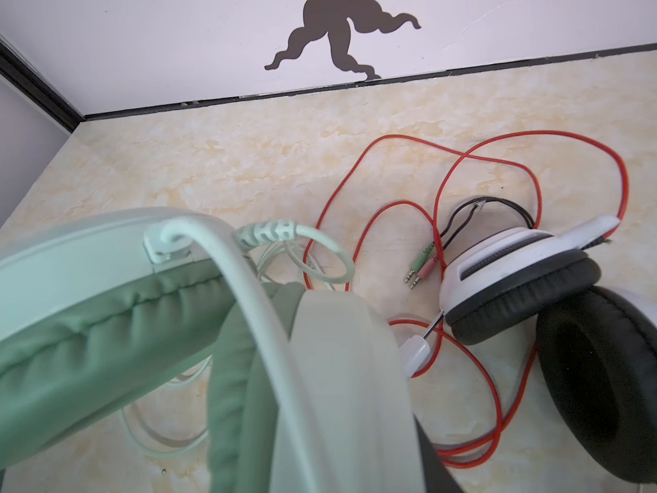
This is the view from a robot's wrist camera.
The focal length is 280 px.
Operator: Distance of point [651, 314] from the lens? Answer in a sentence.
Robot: From where the picture was taken, point [651, 314] is about 0.143m away.
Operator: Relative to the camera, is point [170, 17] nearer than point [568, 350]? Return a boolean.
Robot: False
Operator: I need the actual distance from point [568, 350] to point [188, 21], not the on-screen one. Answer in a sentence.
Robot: The direct distance between point [568, 350] and point [188, 21] works out to 0.600m.
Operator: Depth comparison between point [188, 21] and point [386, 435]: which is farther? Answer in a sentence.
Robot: Of point [188, 21] and point [386, 435], the camera is farther from point [188, 21].
